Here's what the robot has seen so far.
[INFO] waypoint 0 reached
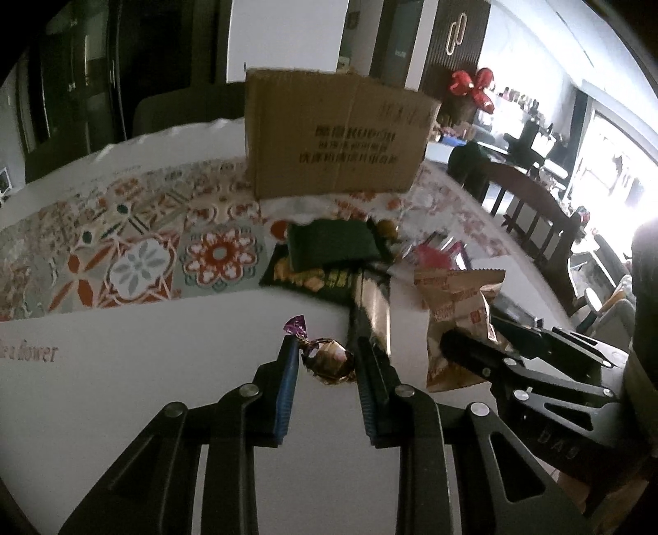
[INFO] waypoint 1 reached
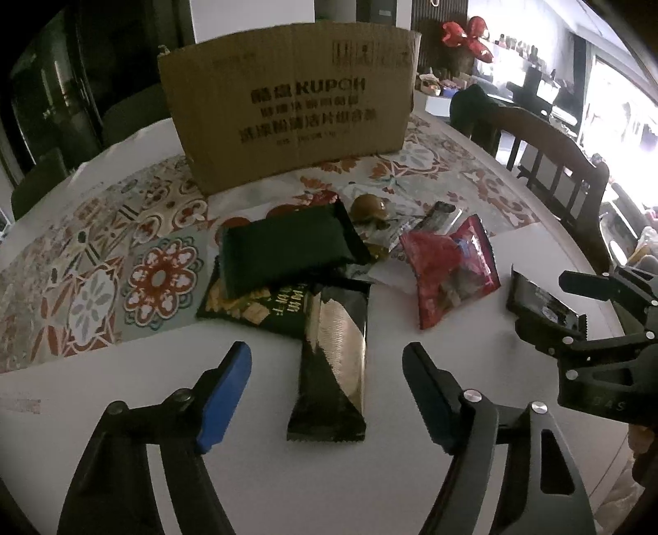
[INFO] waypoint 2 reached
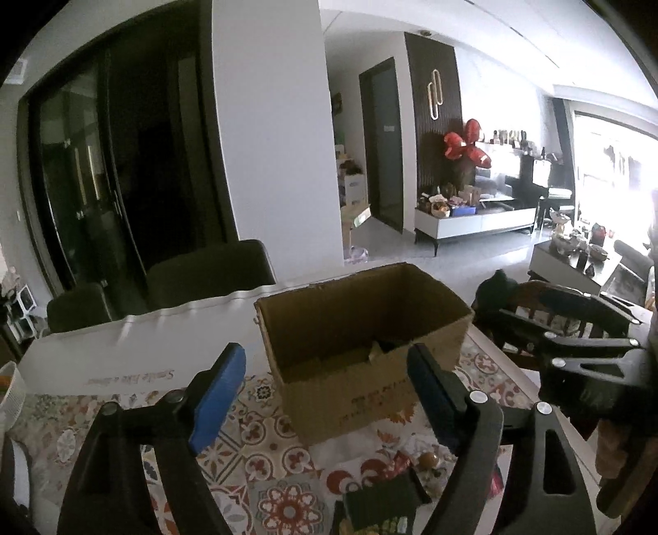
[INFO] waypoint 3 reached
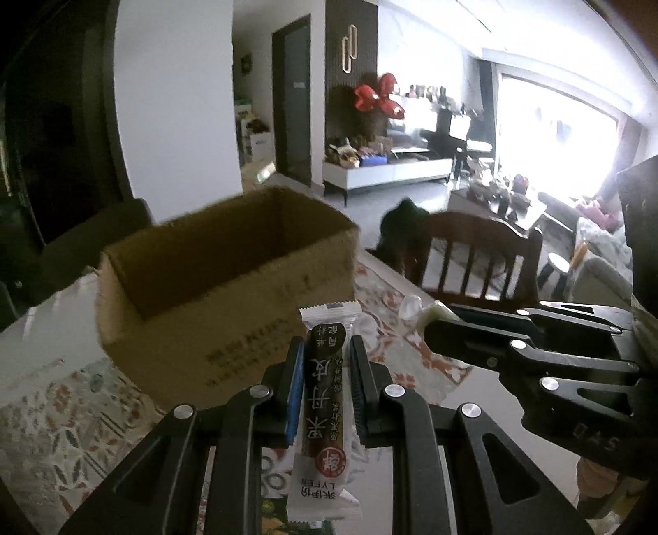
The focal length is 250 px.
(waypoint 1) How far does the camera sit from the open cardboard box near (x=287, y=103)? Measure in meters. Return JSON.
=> {"estimate_m": 0.175}
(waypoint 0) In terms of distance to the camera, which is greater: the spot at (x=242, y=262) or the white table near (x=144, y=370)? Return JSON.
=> {"estimate": "spot at (x=242, y=262)"}
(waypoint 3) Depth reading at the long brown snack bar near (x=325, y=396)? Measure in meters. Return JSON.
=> {"estimate_m": 0.099}
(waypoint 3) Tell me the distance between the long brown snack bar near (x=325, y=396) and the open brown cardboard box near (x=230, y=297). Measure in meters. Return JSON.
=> {"estimate_m": 0.100}
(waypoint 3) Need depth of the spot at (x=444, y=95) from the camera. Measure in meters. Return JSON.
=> {"estimate_m": 2.604}
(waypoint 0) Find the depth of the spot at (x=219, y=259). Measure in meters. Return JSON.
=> {"estimate_m": 0.223}
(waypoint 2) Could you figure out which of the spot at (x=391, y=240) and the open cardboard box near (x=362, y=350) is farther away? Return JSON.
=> {"estimate": "spot at (x=391, y=240)"}
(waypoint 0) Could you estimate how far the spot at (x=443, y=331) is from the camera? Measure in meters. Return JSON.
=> {"estimate_m": 0.140}
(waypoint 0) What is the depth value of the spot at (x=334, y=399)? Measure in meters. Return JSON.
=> {"estimate_m": 0.156}
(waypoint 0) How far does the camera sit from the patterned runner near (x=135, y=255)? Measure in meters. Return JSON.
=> {"estimate_m": 0.212}
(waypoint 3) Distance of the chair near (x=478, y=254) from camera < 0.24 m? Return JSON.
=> {"estimate": false}
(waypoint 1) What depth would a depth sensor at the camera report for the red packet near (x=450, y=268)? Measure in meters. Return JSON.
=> {"estimate_m": 0.138}
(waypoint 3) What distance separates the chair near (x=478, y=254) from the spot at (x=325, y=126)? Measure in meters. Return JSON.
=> {"estimate_m": 2.243}
